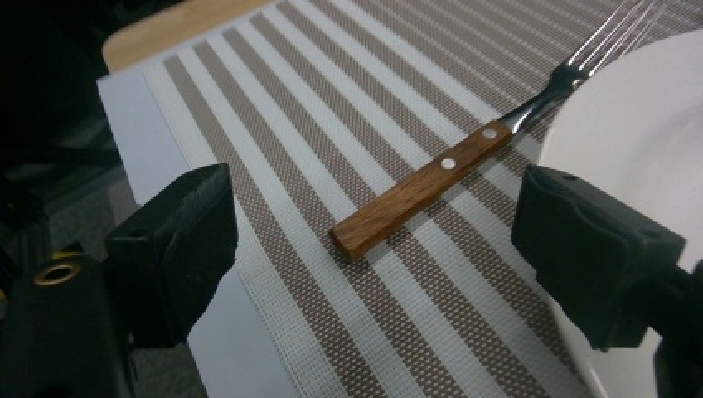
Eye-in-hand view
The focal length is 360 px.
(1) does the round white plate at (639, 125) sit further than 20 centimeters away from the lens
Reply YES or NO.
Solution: NO.
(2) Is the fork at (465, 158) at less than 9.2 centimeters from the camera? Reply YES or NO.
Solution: NO.
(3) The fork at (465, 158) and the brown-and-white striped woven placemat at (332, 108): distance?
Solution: Looks like 8.1 centimeters.
